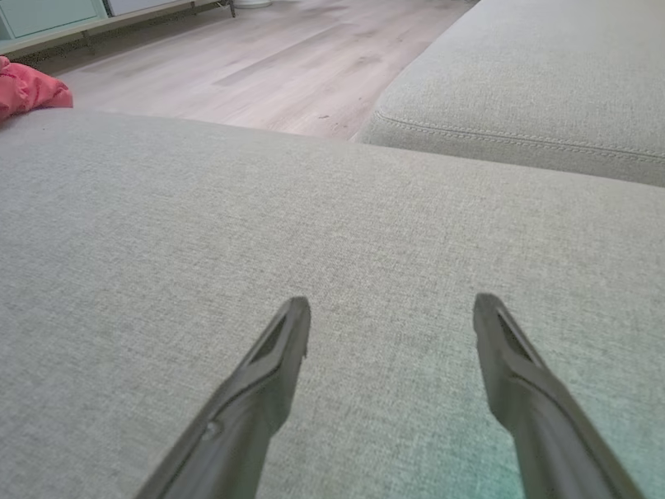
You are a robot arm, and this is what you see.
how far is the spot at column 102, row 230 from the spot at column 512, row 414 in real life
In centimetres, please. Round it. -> Approx. 21 cm.
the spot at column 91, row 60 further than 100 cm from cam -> Yes.
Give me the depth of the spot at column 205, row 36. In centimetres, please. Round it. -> Approx. 237 cm.
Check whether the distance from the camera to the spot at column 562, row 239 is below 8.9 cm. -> No.
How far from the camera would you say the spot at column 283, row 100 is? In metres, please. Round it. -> Approx. 1.49 m.
